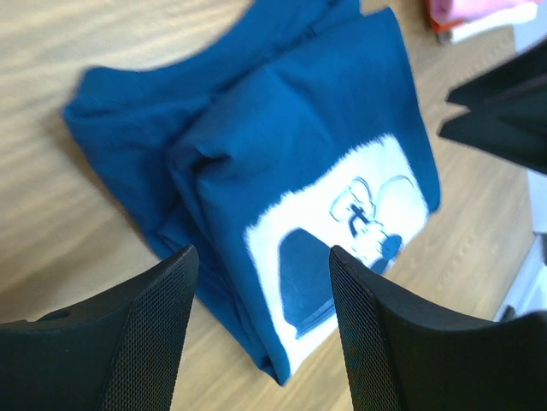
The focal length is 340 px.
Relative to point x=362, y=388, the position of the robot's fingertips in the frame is higher.
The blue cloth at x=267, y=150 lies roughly 6.2 cm from the fingertips.
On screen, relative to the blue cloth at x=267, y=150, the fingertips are lower.
